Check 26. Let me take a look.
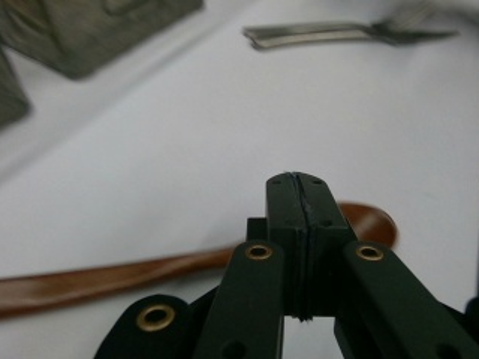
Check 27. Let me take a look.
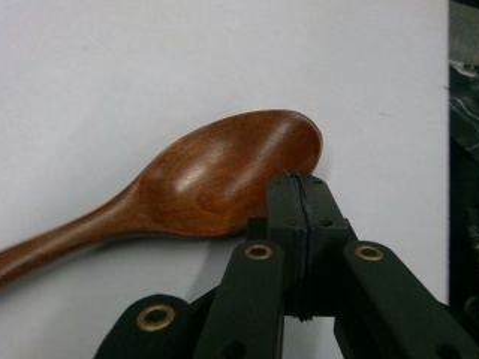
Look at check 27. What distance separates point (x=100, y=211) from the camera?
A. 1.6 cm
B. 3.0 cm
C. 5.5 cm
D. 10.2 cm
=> D
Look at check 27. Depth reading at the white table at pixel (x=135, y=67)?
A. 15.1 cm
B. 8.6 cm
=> A
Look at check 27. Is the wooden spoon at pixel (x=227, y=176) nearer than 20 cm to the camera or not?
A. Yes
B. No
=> A
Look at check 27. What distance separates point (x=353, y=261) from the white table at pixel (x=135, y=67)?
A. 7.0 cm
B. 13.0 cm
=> B
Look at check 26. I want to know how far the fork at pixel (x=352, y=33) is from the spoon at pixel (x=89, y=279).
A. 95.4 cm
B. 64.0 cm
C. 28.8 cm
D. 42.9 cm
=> C
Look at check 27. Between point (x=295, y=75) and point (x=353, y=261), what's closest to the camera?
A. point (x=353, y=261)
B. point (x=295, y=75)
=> A
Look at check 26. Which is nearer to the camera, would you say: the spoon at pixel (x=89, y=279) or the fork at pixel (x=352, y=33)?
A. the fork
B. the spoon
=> B
